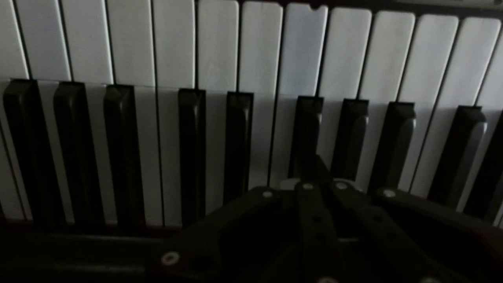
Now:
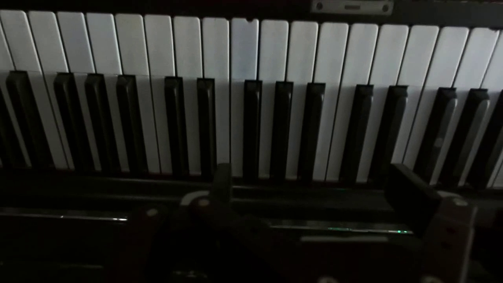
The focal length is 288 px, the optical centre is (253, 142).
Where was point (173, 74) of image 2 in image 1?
[191, 86]
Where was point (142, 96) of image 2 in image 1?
[142, 117]
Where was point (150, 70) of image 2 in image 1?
[158, 78]
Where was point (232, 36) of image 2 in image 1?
[286, 31]
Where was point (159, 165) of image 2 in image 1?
[162, 216]
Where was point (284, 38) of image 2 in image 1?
[363, 36]
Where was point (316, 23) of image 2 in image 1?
[412, 16]
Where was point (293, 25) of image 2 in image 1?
[379, 17]
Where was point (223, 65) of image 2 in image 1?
[269, 74]
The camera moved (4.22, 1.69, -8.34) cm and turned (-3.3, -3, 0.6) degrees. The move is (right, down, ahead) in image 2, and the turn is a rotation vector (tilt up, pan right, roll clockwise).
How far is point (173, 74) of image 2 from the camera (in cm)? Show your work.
In image 1: (191, 86)
Lens distortion: small
With the camera's turn undone = (191, 86) rotated by (3.3, 3, -0.6) degrees = (205, 70)
Shift in x = 205 - 173 = 32 px
Pixels from centre = 205 - 253 = -48 px
Depth = (focal length * move right - pixels from centre * move ahead) / shift = (288 * 4.22 - (-48) * (-8.34)) / 32 = (1215.36 - 400.32) / 32 = 815.04 / 32 = 25.5 cm
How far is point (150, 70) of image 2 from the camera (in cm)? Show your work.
In image 1: (158, 78)
Lens distortion: small
With the camera's turn undone = (158, 78) rotated by (3.3, 3, -0.6) degrees = (172, 62)
Shift in x = 172 - 150 = 22 px
Pixels from centre = 172 - 253 = -81 px
Depth = (focal length * move right - pixels from centre * move ahead) / shift = (288 * 4.22 - (-81) * (-8.34)) / 22 = (1215.36 - 675.54) / 22 = 539.82 / 22 = 24.5 cm
